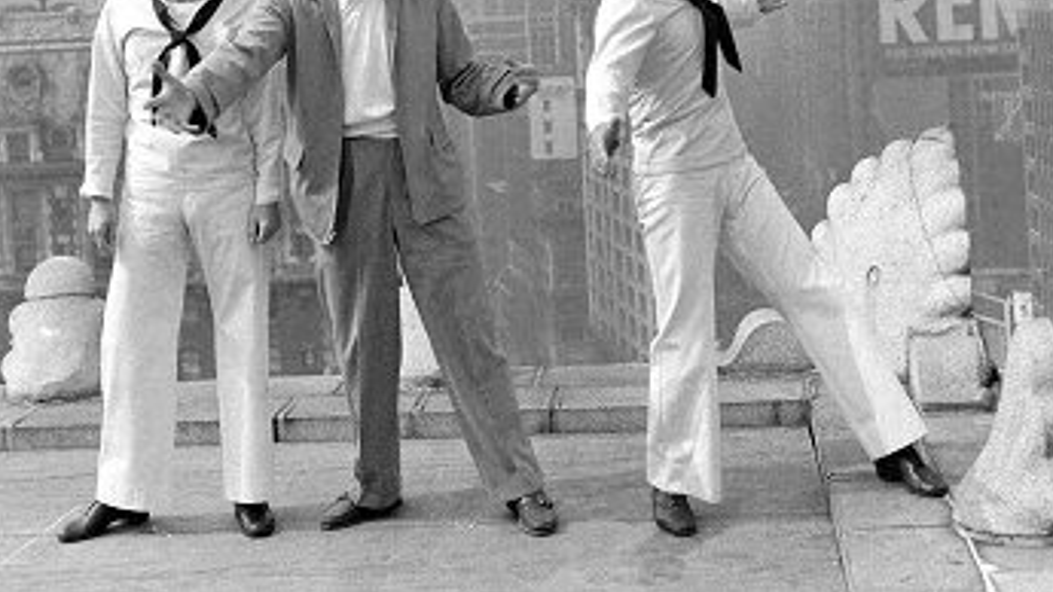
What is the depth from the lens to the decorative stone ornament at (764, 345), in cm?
634.8
